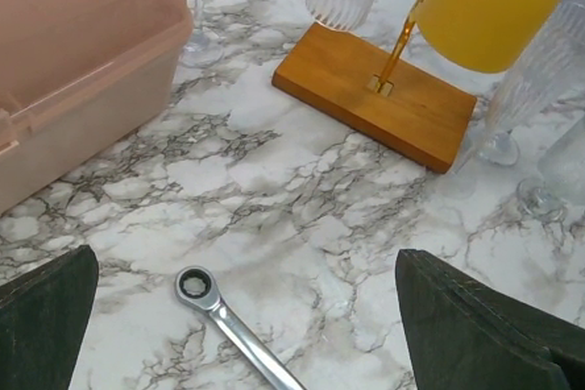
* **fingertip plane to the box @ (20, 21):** 20 centimeters.
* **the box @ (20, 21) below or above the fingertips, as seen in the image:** Above.
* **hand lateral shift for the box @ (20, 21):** 14 centimeters to the left.
